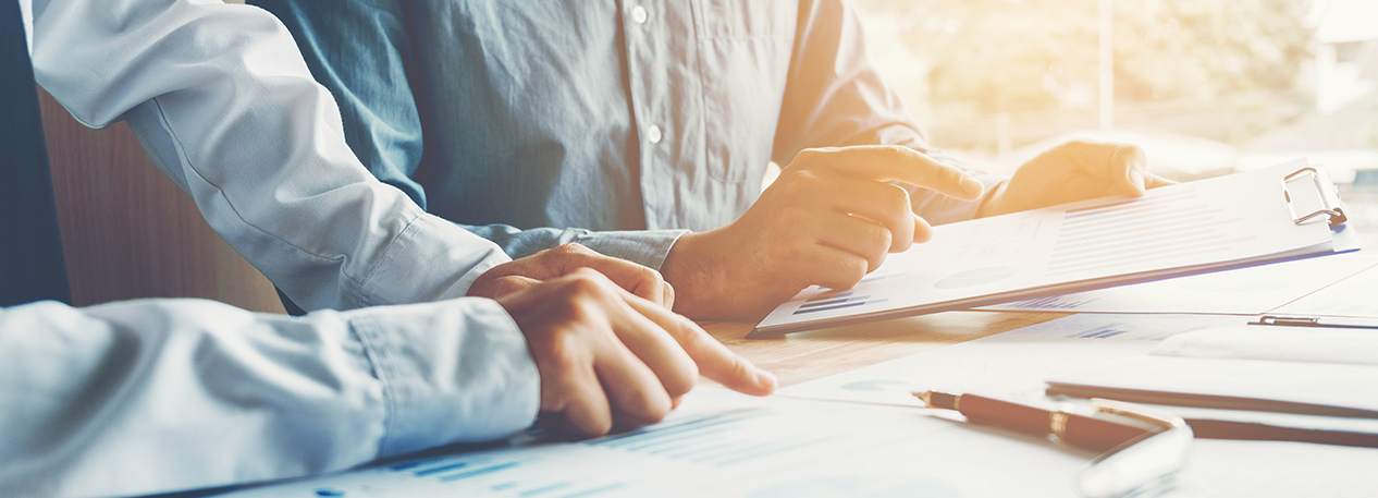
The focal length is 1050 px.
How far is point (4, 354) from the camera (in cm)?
38.3
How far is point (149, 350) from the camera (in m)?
0.400
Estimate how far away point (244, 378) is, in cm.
40.7
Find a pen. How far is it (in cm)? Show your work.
Location: (1043, 421)
Endpoints: (913, 393), (1154, 429)
Apparent size = sqrt((1154 - 913)^2 + (429 - 393)^2) = 244 px
True size ≈ 10.0 cm
Distance from the camera = focal length * true size / apparent size = 1050 * 10.0 / 244 = 43.0 cm
